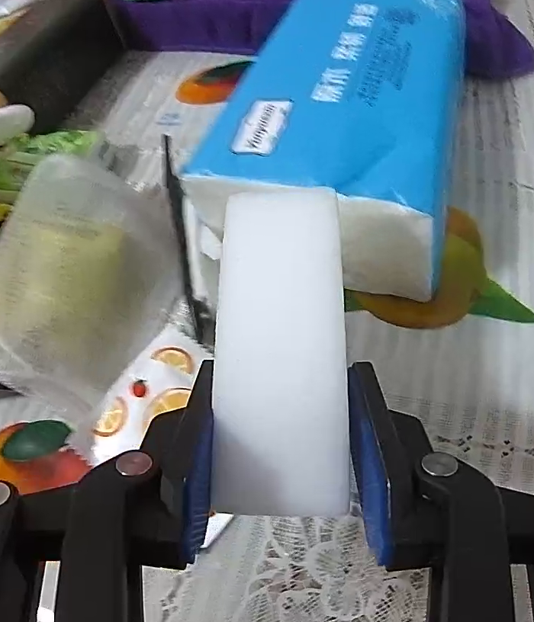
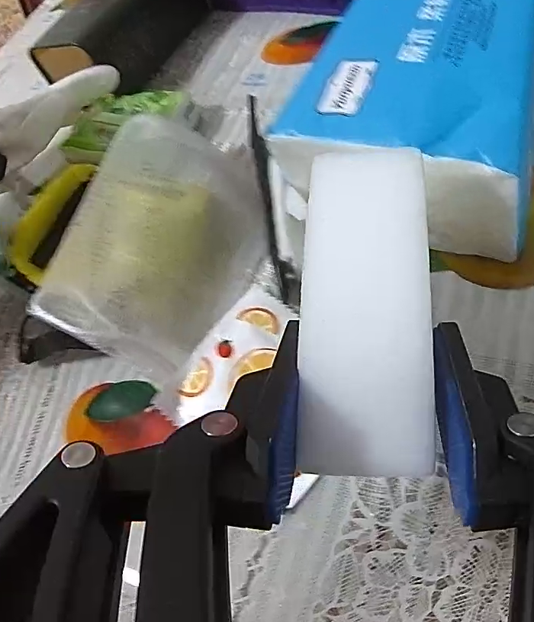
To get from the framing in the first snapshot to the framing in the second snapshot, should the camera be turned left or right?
left
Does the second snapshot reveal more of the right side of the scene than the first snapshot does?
no
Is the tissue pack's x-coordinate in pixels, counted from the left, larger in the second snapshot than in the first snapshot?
yes
